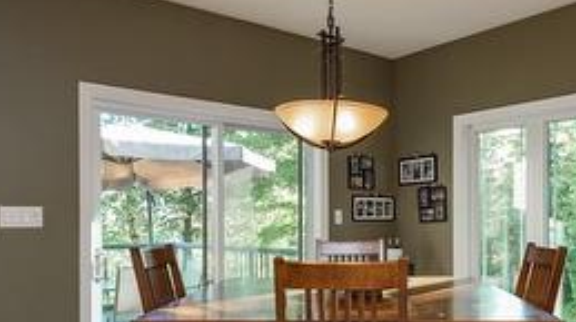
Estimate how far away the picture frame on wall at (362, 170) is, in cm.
489.5
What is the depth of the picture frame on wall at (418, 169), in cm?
491.4
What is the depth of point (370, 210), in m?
4.96
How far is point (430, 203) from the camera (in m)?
4.80
